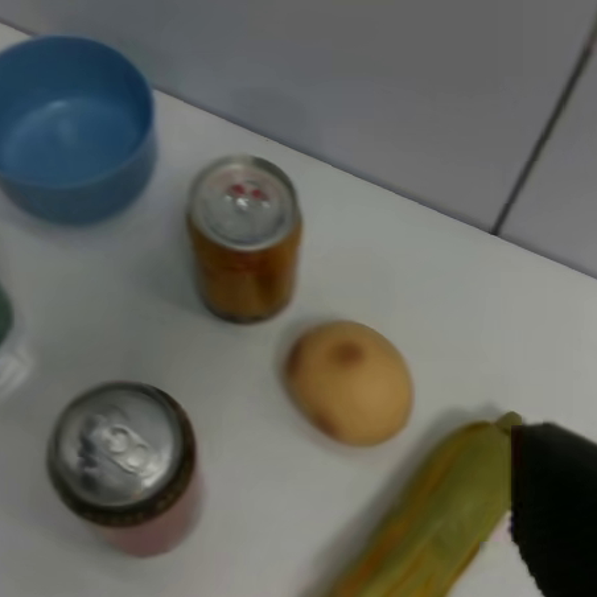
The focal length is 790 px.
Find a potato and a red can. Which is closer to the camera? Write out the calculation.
Potato: pixel (346, 378), depth ≈ 40.6 cm
Red can: pixel (120, 457), depth ≈ 32.1 cm
Compare the depths: 32.1 < 40.6
Answer: red can
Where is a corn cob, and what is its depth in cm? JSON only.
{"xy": [452, 503], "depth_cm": 37.0}
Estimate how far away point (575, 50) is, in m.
0.37
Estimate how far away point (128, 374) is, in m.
0.46
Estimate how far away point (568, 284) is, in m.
0.48
